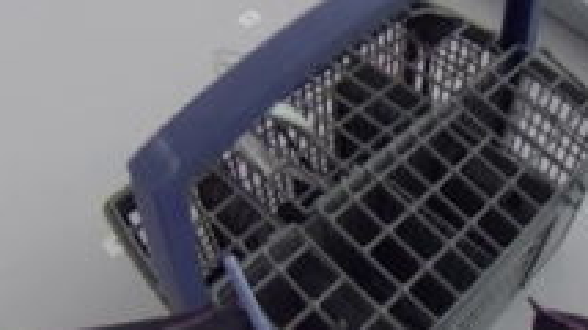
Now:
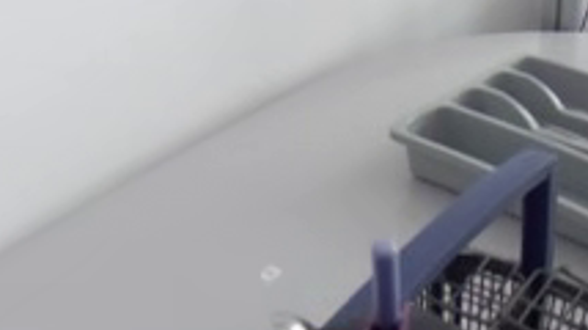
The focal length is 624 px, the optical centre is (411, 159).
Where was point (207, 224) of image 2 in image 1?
out of view
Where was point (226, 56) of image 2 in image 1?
out of view
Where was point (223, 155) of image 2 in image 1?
out of view
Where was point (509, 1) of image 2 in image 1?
out of view
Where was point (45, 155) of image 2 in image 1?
out of view
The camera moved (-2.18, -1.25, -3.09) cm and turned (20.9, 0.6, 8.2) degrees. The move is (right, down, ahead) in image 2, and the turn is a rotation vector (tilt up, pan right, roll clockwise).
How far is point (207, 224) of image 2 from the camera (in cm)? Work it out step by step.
Same point in image 1: out of view, so can't triangulate
Depth by eye ≈ 61.6 cm
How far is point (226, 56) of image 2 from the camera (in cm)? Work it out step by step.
Same point in image 1: out of view, so can't triangulate
Depth by eye ≈ 79.1 cm
